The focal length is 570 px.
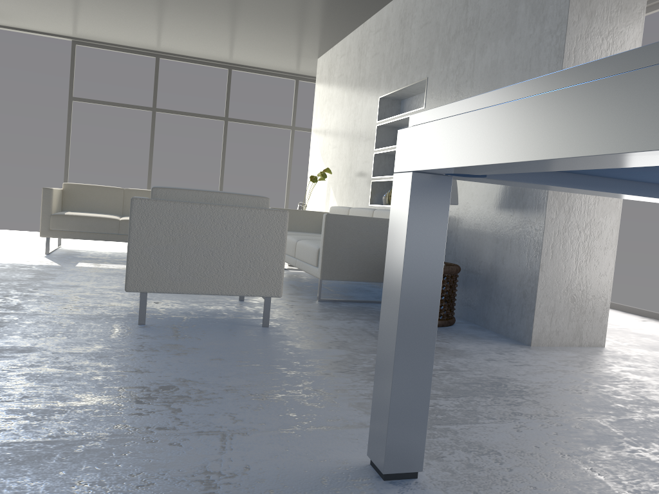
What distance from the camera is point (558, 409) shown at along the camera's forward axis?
1.97 m

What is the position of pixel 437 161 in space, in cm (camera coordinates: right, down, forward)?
(22, -17, 116)

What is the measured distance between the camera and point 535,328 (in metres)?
2.97

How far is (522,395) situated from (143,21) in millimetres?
5862

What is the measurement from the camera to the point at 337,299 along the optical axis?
3876 millimetres

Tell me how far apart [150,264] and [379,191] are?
9.69ft

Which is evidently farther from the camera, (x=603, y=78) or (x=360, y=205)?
(x=360, y=205)

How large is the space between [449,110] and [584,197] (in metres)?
2.13

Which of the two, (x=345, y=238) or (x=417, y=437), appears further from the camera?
(x=345, y=238)

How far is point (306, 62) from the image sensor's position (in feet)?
24.3

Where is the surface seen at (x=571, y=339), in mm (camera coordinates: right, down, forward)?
(1296, 497, 3053)

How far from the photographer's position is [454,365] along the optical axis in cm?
244

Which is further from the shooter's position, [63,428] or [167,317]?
[167,317]

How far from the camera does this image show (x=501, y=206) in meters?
3.30

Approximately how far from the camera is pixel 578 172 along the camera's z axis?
52.1 inches

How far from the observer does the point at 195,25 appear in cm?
626

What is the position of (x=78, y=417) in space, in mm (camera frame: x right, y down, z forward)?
(-677, 459, 1538)

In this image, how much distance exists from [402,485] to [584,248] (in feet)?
7.05

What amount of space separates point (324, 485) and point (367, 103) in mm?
4592

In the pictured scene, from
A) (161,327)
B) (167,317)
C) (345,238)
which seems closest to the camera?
(161,327)

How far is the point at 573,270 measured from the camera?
3.01 metres

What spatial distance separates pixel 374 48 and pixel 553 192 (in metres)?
3.00

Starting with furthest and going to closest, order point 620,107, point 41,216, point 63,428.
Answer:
point 41,216, point 63,428, point 620,107
